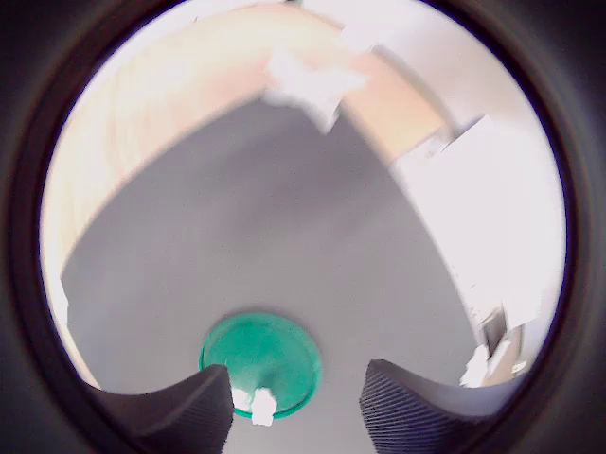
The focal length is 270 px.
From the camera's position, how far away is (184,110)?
18.6 cm

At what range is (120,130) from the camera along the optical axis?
0.168m

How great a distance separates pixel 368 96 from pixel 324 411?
0.295 m

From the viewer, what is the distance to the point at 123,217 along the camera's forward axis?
0.158m

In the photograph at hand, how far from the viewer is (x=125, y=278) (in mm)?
150

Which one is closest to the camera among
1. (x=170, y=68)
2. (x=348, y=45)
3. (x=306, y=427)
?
(x=306, y=427)

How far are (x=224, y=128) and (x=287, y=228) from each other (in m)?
0.097

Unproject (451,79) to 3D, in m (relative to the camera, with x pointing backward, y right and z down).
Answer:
(-0.187, 0.164, -0.175)

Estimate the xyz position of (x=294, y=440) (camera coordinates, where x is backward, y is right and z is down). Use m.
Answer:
(-0.148, -0.009, 0.176)

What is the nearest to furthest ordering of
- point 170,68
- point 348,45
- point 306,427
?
1. point 306,427
2. point 170,68
3. point 348,45

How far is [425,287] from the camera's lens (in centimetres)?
20.3

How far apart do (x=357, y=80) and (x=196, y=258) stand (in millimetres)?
232

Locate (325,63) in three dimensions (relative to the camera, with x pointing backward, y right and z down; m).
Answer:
(-0.230, 0.021, -0.188)

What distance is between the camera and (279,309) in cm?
17.5

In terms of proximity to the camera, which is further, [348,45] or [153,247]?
[348,45]

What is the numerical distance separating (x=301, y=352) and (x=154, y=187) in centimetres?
16.3

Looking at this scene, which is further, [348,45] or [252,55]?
[348,45]

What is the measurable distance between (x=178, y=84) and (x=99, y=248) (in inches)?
6.98

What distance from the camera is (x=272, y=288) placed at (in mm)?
177

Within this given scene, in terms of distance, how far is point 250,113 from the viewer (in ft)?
0.649

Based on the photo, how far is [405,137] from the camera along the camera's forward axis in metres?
0.230

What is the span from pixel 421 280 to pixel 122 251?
0.245 m

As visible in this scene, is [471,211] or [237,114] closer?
[237,114]
